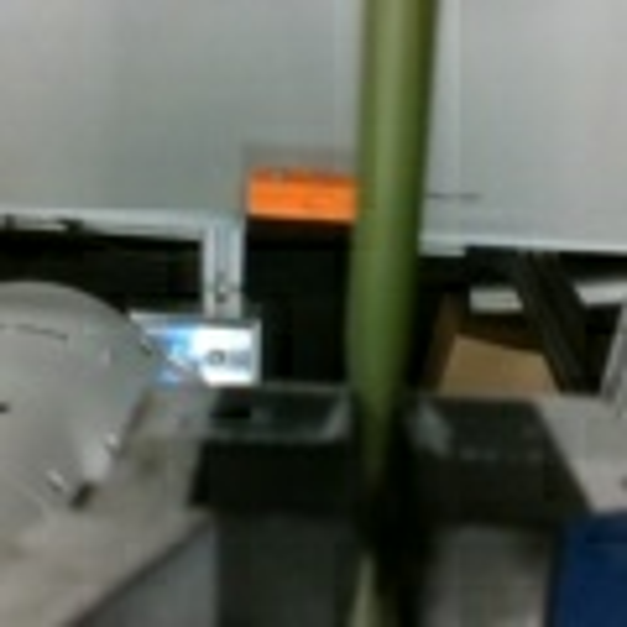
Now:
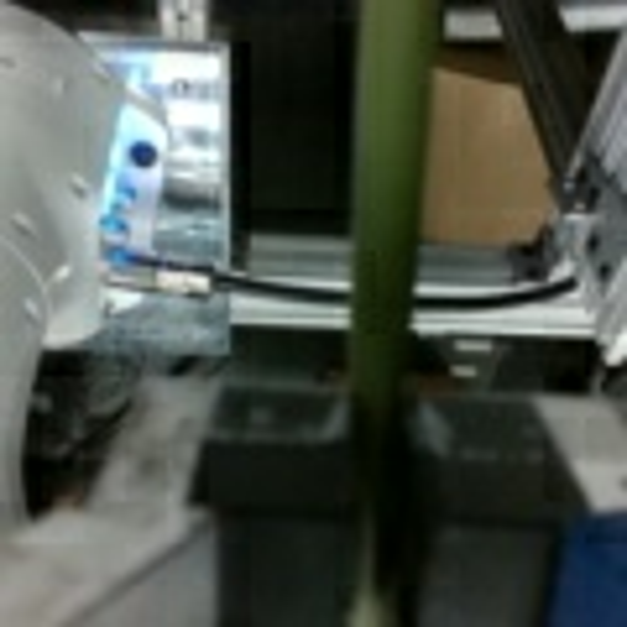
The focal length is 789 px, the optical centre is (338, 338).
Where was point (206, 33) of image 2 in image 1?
[242, 312]
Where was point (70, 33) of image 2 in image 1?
[121, 313]
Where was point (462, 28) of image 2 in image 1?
[486, 302]
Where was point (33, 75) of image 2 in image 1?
[85, 349]
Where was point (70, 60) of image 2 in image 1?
[119, 335]
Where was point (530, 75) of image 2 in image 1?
[547, 344]
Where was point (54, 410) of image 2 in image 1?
out of view
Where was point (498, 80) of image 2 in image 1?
[521, 347]
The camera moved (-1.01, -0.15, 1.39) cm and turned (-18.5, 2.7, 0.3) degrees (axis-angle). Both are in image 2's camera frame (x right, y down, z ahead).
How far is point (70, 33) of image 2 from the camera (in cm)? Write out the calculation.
In image 1: (121, 313)
Lens distortion: too large to triangulate
Estimated depth ~ 41.4 cm
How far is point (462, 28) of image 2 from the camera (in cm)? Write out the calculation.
In image 1: (486, 302)
Lens distortion: small
Without the rotation = (486, 302) rotated by (18.5, -2.7, -0.3) degrees = (456, 34)
Shift in x = 456 - 462 = -6 px, too small to triangulate
Estimated depth ~ 113.2 cm
